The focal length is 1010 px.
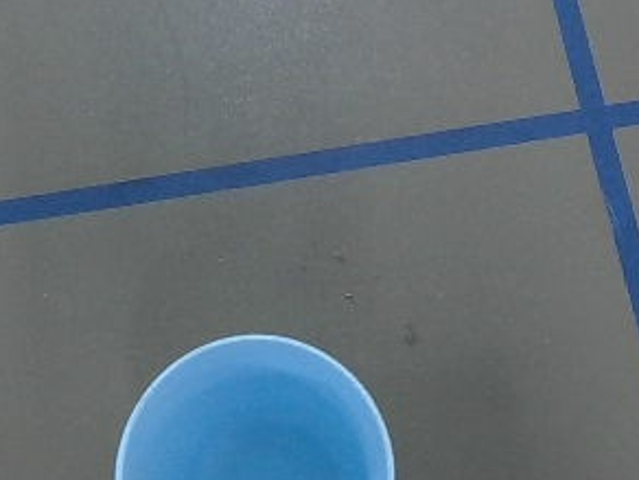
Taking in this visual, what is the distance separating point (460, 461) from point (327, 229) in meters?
0.097

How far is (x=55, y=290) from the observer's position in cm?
37.5

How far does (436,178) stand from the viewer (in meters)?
0.385

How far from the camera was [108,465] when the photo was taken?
0.358 m

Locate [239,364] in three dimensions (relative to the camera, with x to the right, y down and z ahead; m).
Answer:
(-0.024, 0.037, 0.302)

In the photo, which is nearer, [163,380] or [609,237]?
[163,380]

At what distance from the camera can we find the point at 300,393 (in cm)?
32.3

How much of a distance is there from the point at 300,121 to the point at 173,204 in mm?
59

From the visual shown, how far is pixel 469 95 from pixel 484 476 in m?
0.144

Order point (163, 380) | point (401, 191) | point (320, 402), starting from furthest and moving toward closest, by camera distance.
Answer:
point (401, 191) > point (320, 402) > point (163, 380)

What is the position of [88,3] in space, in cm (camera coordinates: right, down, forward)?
(-9.4, -9.7, 40.8)

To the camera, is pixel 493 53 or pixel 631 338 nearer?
pixel 631 338

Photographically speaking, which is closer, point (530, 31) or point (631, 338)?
point (631, 338)

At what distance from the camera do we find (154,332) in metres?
0.370

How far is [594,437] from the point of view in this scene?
0.359 meters

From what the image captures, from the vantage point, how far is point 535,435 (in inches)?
14.13

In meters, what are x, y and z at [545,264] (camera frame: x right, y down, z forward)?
(0.084, 0.009, 0.376)

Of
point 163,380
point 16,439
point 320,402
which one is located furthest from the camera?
point 16,439

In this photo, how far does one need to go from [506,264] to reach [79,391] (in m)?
0.162

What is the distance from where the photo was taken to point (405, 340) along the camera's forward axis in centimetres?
36.9

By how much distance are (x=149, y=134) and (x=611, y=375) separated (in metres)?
0.194

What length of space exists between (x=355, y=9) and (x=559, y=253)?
0.126 m

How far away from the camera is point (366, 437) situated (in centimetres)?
29.7
